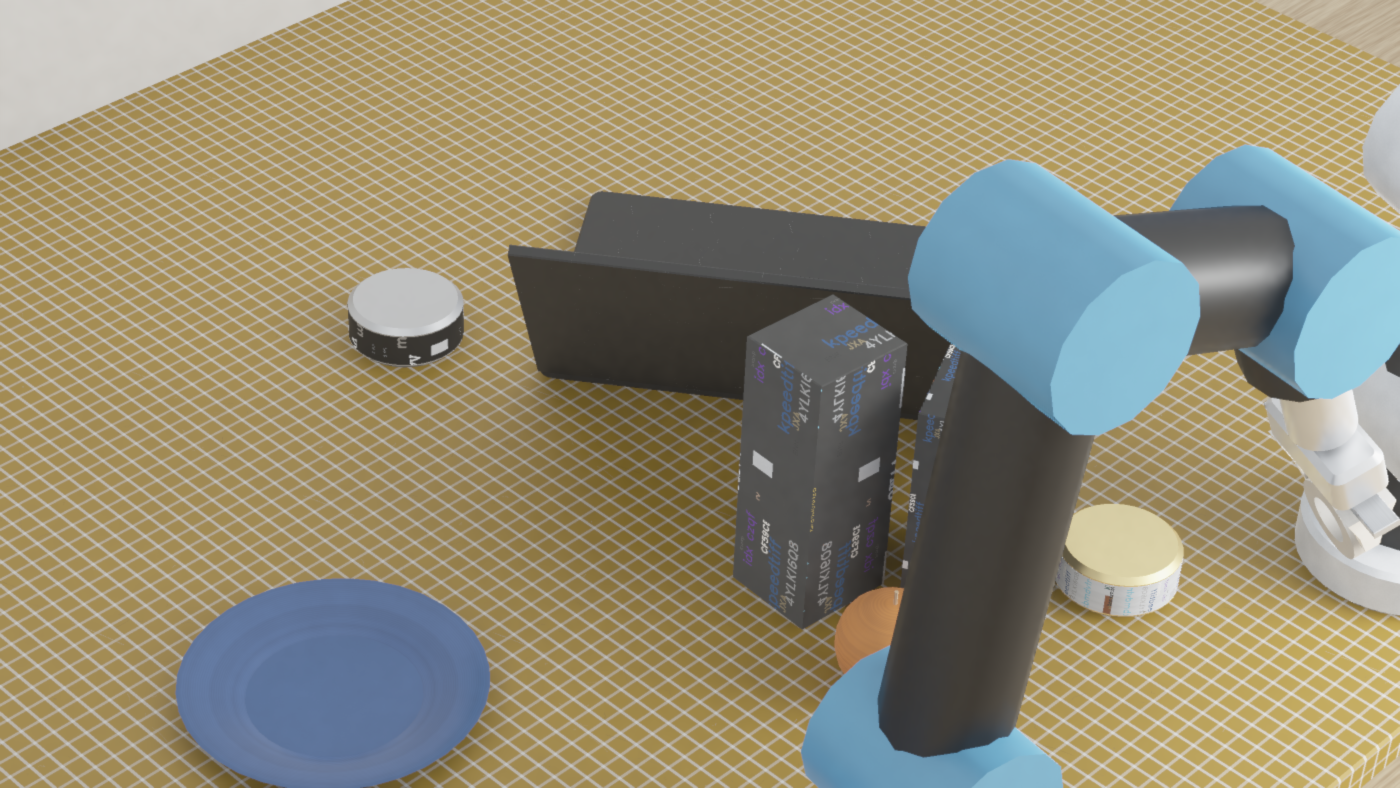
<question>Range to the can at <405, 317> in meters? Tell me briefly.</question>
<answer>Roughly 2.19 m.</answer>
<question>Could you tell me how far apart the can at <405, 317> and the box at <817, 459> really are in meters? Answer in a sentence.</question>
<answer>My estimate is 0.42 m.</answer>
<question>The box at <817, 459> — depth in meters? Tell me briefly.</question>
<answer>1.89 m, roughly.</answer>
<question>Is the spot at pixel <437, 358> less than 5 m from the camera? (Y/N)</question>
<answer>Y.</answer>
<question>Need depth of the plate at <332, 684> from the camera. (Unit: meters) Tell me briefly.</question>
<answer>Depth: 1.92 m.</answer>
